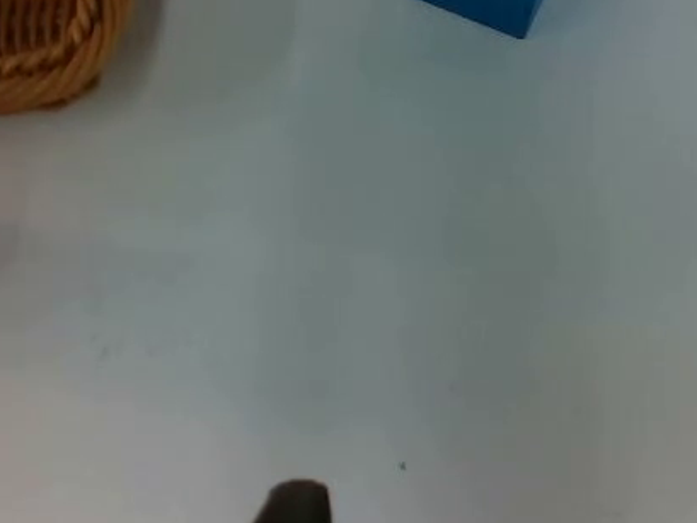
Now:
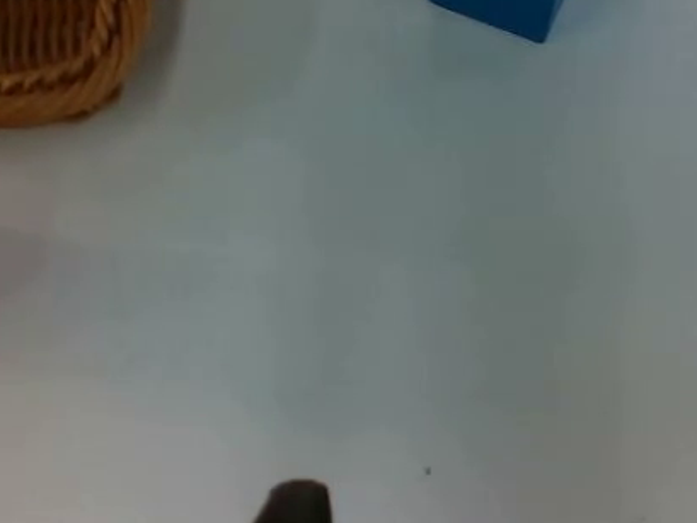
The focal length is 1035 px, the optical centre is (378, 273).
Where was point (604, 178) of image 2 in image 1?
[582, 174]
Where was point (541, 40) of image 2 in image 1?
[521, 36]
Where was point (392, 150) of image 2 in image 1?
[372, 144]
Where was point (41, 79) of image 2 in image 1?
[20, 65]
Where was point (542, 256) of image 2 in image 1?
[521, 251]
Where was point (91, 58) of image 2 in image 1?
[71, 45]
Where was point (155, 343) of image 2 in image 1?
[132, 334]
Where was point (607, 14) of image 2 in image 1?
[588, 12]
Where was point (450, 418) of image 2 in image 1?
[427, 411]
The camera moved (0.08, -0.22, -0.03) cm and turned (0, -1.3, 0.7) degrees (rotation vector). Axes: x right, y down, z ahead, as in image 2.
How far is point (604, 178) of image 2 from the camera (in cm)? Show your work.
In image 1: (582, 174)
Lens distortion: small
Without the rotation = (582, 174) rotated by (0, 1.3, -0.7) degrees = (605, 171)
Disparity in y = 171 - 178 = -7 px, too small to triangulate
Depth by eye ≈ 38.8 cm
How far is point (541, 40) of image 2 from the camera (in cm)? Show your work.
In image 1: (521, 36)
Lens distortion: small
Without the rotation = (521, 36) rotated by (0, 1.3, -0.7) degrees = (542, 33)
Disparity in y = 33 - 40 = -7 px, too small to triangulate
Depth by eye ≈ 40.4 cm
